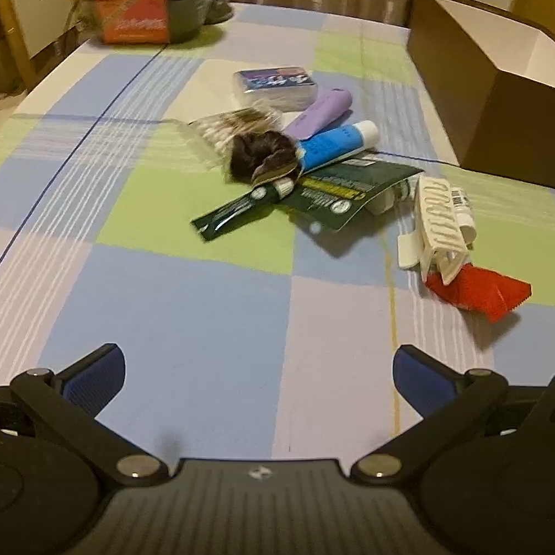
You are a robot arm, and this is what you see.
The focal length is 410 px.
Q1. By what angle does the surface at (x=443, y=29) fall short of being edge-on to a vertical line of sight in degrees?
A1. 1

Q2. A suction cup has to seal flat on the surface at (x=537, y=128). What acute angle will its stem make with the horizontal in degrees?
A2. 1

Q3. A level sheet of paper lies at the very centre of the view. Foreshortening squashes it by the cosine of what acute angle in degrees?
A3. 37

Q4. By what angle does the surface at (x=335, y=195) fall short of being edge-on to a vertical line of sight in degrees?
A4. 65

